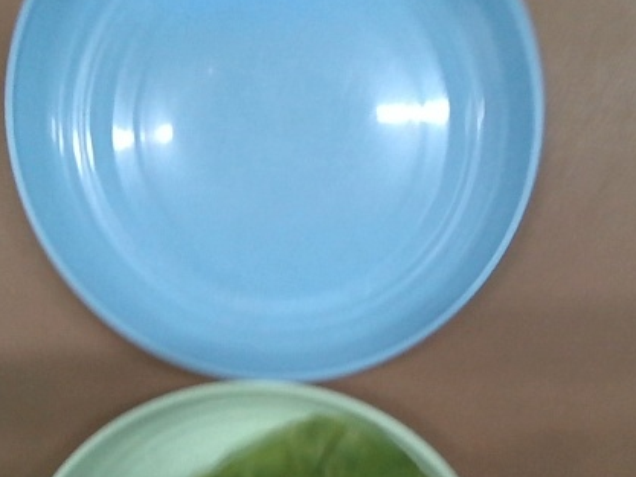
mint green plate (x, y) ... [131, 465]
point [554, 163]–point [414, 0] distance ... 3.4 inches
